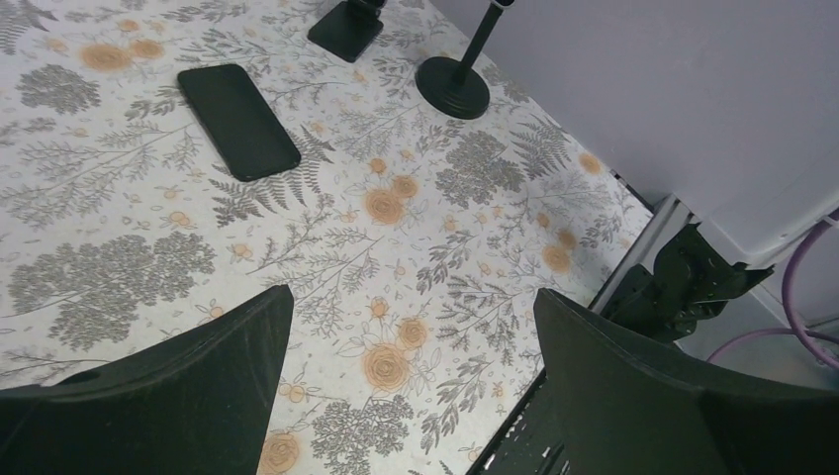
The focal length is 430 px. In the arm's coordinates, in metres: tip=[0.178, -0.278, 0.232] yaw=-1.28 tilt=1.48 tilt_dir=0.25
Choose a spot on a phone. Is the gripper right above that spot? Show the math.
Phone: pixel (248, 136)
Where the gripper would land: (306, 423)
Gap right in the image ≈ -0.100 m
Gap up in the image ≈ 0.264 m
Image right, in the arm's axes = (cos(yaw), sin(yaw)) = (cos(-1.28), sin(-1.28)) = (0.287, -0.958)
Image up, in the arm's axes = (-sin(yaw), cos(yaw)) = (0.958, 0.287)
Move = gap right × image right + gap up × image up = -0.100 × (0.287, -0.958) + 0.264 × (0.958, 0.287) = (0.224, 0.172) m
Goal = tip + move = (0.178, -0.278) + (0.224, 0.172) = (0.402, -0.106) m
Distance to move = √(0.224² + 0.172²) = 0.282 m
Lined up (within 0.02 m)? 0.282 ≥ 0.02, so no
